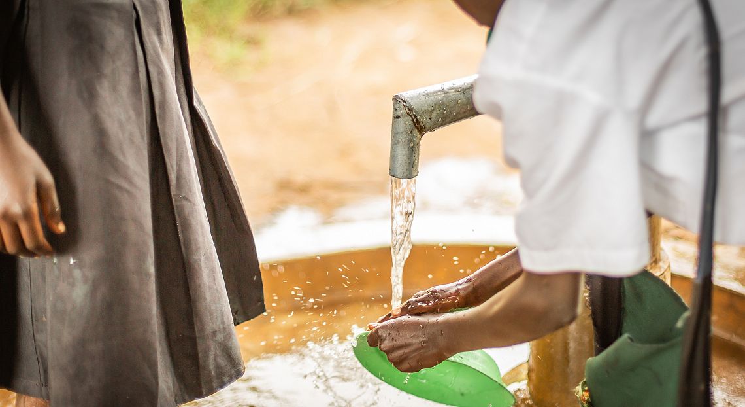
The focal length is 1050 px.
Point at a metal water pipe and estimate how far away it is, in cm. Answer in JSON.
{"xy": [425, 119], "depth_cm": 172.8}
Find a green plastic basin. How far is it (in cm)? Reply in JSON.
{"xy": [442, 378], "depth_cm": 172.9}
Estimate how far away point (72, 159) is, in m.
1.622
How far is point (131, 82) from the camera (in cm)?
165.9
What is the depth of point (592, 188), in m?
1.231
